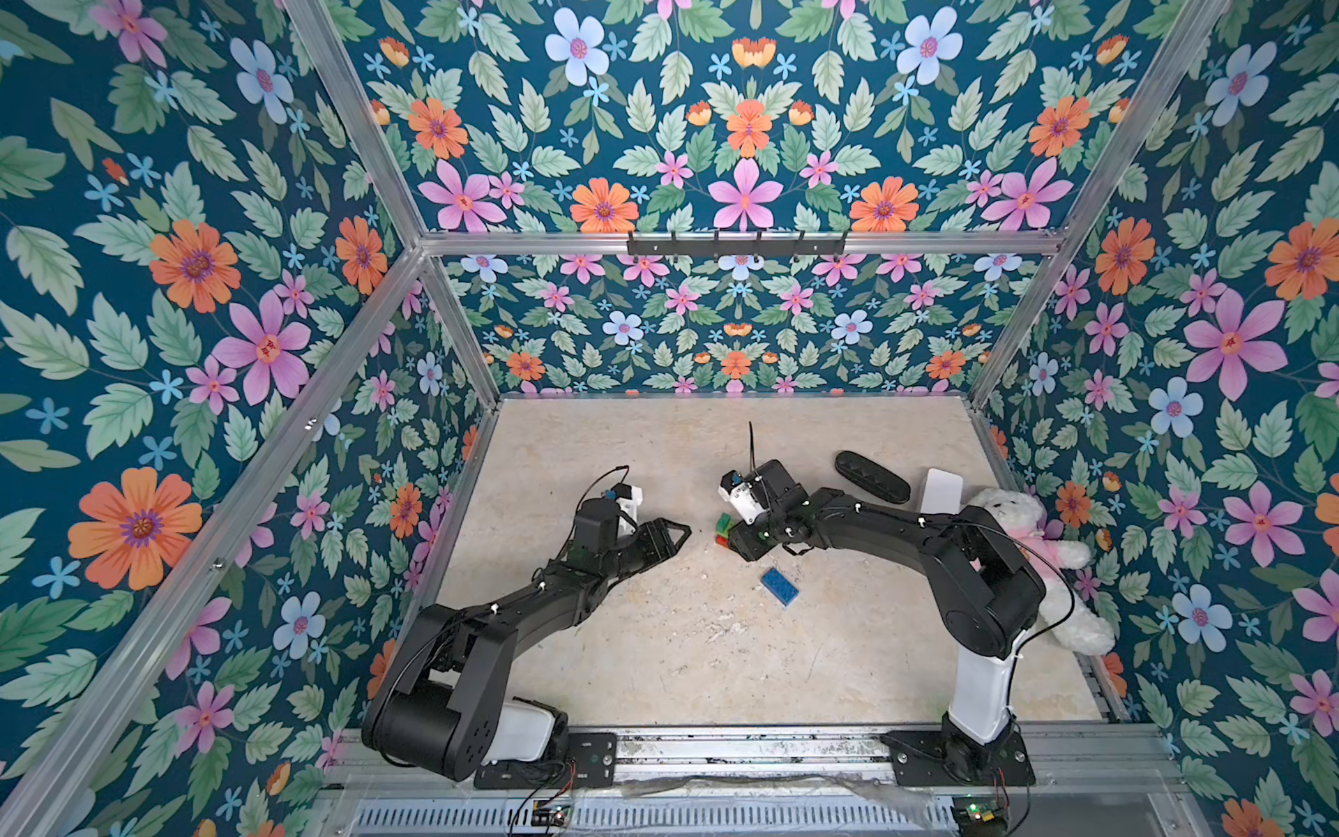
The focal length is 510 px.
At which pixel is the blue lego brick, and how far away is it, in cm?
(784, 590), 90.4 cm
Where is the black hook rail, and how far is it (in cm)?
(796, 247), 93.2 cm
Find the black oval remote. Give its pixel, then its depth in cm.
(855, 467), 105.8 cm
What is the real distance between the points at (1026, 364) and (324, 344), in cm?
129.9
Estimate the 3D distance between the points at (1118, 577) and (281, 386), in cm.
130.1
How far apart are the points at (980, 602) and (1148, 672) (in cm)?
55.4
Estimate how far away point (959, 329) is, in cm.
112.4
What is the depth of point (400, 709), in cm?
43.4
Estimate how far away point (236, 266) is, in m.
0.610
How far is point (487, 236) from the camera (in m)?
0.945
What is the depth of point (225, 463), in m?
0.596
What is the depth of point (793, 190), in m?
0.884
